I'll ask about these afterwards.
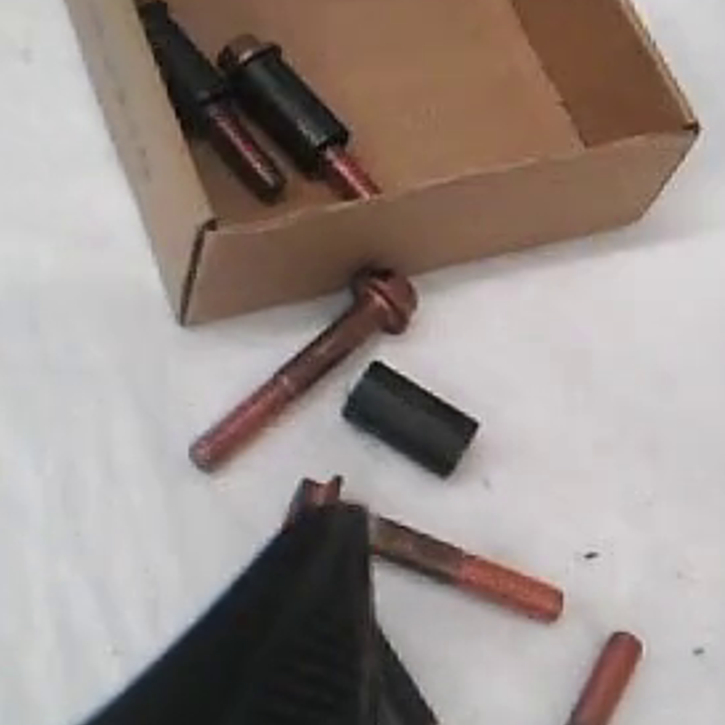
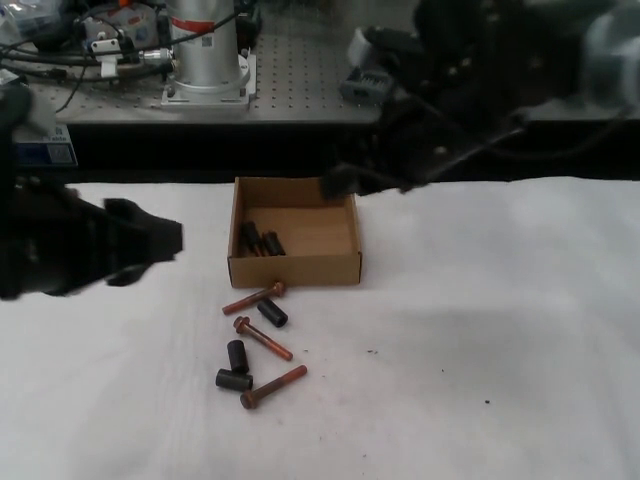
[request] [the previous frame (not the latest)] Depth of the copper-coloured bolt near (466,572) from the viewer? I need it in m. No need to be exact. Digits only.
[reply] 0.33
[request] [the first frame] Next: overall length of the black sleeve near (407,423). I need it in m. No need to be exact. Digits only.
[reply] 0.03
